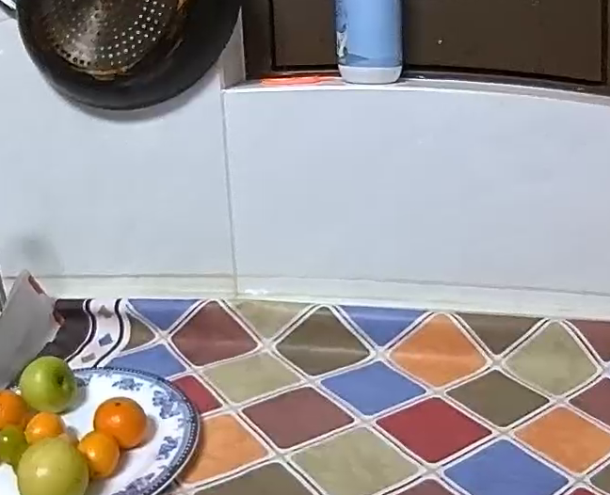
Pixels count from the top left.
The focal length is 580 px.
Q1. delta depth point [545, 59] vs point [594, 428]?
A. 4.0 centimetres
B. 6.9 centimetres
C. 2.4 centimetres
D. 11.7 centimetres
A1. D

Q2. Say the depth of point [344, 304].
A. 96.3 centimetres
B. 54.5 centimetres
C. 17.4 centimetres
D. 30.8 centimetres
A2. B

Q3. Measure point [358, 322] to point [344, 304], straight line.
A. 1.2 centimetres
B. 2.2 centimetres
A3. B

